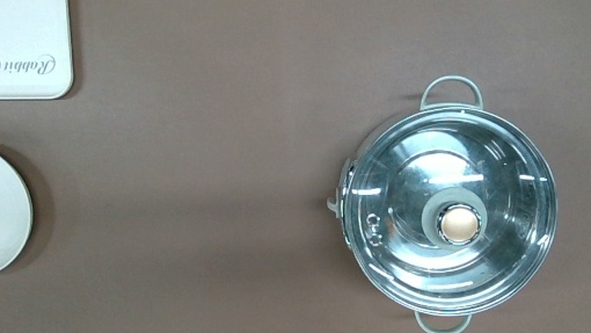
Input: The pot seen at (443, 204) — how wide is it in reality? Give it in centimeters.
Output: 25.1 cm
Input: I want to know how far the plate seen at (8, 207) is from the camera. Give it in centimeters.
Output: 64.7 cm
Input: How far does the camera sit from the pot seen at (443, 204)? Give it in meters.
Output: 0.470 m
